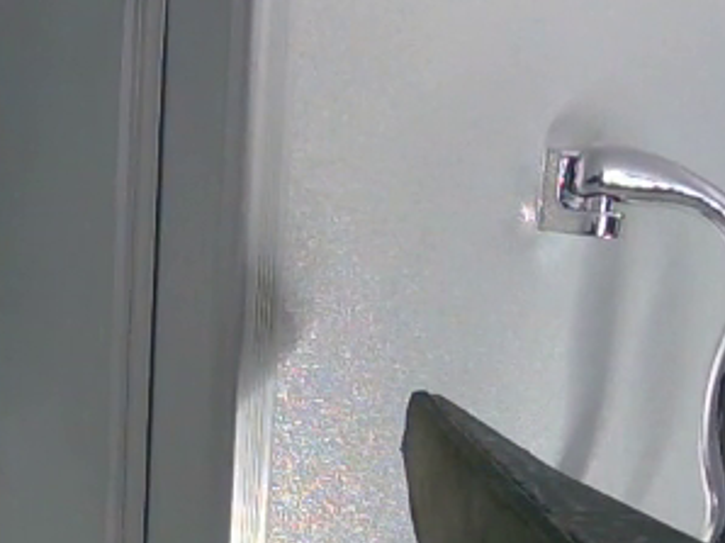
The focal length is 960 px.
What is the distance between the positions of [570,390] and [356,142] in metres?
0.079

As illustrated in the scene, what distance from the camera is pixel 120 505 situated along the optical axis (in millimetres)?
194

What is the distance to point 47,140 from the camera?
22.9cm

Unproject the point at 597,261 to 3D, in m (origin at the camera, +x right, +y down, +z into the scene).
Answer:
(0.049, -0.002, 0.214)

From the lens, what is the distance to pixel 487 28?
0.612 ft

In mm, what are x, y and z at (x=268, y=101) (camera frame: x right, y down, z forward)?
(-16, -28, 160)

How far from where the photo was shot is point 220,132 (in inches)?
6.40

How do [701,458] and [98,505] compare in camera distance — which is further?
[701,458]

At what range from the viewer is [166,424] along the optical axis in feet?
0.588

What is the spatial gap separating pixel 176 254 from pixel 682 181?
106mm

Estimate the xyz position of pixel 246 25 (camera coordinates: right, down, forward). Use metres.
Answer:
(-0.019, -0.041, 0.158)

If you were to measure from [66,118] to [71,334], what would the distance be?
0.051 meters

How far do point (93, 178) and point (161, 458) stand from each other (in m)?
0.064

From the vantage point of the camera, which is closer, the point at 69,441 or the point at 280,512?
the point at 280,512

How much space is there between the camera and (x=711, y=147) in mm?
232

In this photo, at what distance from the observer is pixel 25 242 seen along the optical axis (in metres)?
0.245

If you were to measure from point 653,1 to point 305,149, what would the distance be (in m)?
0.093

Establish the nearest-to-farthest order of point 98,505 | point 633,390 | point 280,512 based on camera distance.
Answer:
point 280,512 → point 98,505 → point 633,390

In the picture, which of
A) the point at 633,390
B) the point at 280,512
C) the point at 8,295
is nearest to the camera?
the point at 280,512

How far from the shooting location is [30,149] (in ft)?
0.790

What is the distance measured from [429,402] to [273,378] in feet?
0.110

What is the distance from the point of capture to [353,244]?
174 mm

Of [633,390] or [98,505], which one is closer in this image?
[98,505]
